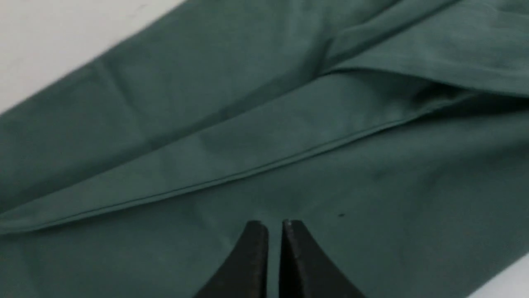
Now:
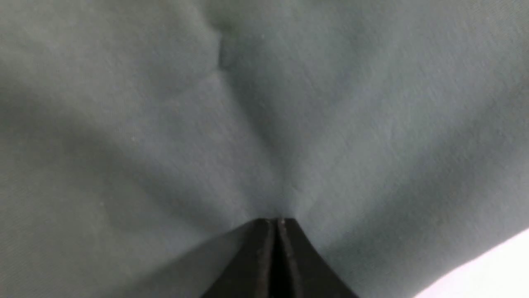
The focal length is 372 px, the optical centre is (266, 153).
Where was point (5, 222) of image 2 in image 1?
[134, 285]
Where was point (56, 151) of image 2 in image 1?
[159, 250]
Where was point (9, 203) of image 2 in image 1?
[136, 276]
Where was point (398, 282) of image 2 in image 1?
out of view
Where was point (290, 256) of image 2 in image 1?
on the gripper
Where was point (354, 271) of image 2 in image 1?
out of view
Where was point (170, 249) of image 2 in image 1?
out of view
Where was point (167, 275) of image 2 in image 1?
out of view
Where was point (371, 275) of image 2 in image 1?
out of view
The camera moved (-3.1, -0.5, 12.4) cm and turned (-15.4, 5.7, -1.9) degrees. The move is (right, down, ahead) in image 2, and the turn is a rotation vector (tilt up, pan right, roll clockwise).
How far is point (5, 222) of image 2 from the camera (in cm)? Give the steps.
In image 1: (134, 285)
Lens distortion: small
Corrected for the turn = (134, 285) rotated by (15.4, -5.7, 1.9) degrees = (97, 178)
Disparity in x = 97 - 5 = 92 px
Pixels from centre = 97 - 266 = -169 px
Depth = (focal length × move right - pixels from centre × move ahead) / disparity = (372 × (-3.1) - (-169) × 12.4) / 92 = (-1153.2 - (-2095.6)) / 92 = 942.4 / 92 = 10.2 cm
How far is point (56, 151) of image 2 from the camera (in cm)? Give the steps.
In image 1: (159, 250)
Lens distortion: small
Corrected for the turn = (159, 250) rotated by (15.4, -5.7, 1.9) degrees = (120, 145)
Disparity in x = 120 - 56 = 64 px
Pixels from centre = 120 - 266 = -146 px
Depth = (focal length × move right - pixels from centre × move ahead) / disparity = (372 × (-3.1) - (-146) × 12.4) / 64 = (-1153.2 - (-1810.4)) / 64 = 657.2 / 64 = 10.3 cm
